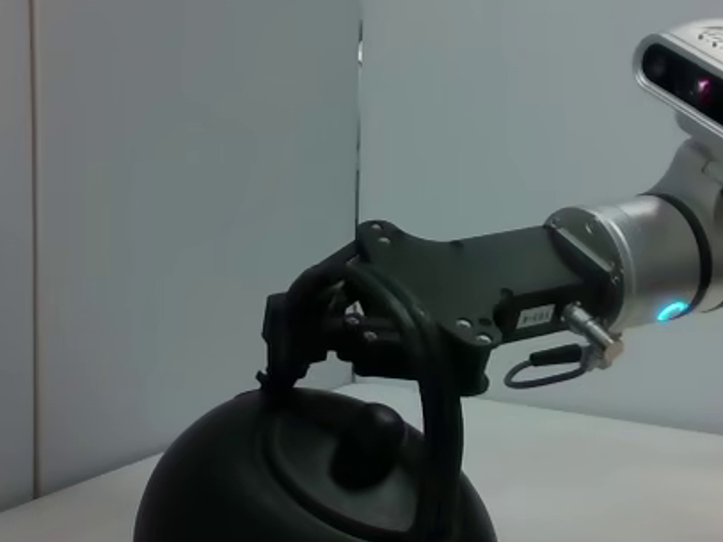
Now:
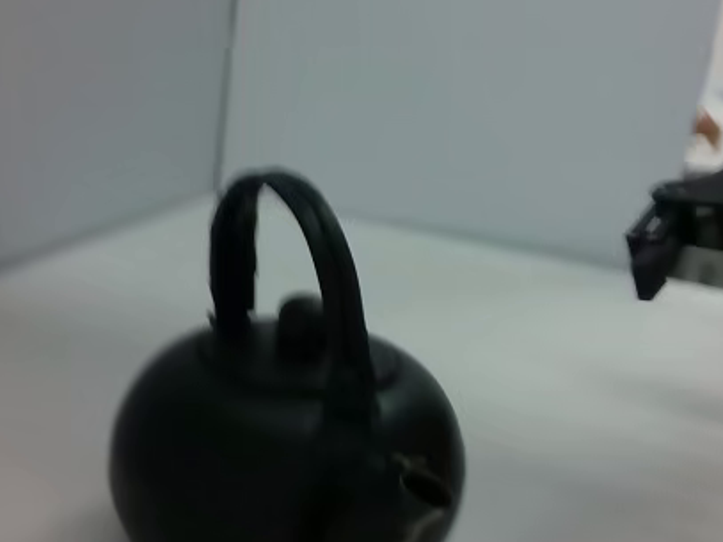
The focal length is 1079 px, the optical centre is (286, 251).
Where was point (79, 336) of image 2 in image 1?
hidden
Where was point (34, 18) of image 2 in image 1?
[158, 224]
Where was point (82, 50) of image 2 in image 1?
[207, 251]
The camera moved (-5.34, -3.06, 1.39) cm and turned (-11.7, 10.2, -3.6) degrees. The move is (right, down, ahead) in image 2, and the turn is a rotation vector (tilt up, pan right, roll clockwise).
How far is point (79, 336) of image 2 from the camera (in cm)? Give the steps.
Match in image 1: hidden, so can't triangulate
Depth ≈ 60.9 cm
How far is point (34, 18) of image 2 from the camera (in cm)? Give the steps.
Match in image 1: (158, 224)
Lens distortion: small
Corrected for the turn = (158, 224) rotated by (11.7, -10.2, 3.6) degrees = (-41, -22)
Disparity in x = -41 - 34 = -75 px
Pixels from centre = -41 - 286 = -327 px
Depth = (focal length · move right - pixels from centre · move ahead) / disparity = (1079 · (-5.34) - (-327) · 1.39) / (-75) = (-5761.86 - (-454.53)) / (-75) = -5307.33 / (-75) = 70.8 cm
